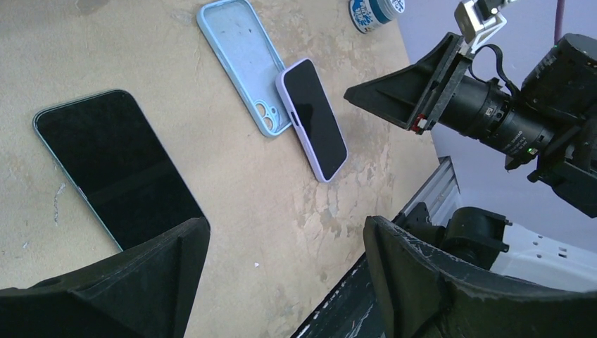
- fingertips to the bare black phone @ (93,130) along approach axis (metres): 0.094
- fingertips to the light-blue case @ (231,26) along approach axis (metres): 0.257
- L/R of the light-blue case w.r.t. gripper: left
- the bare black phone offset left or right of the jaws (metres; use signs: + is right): -0.150
